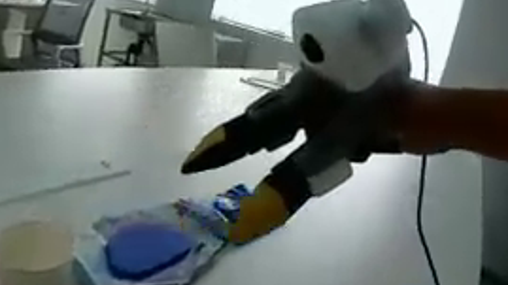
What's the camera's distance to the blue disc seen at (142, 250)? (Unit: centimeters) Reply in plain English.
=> The blue disc seen at (142, 250) lies at roughly 43.0 cm from the camera.
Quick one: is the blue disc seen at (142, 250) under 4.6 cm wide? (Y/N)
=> N.
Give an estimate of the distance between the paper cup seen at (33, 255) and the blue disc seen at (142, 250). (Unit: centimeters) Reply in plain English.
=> The actual distance between the paper cup seen at (33, 255) and the blue disc seen at (142, 250) is close to 15.1 cm.
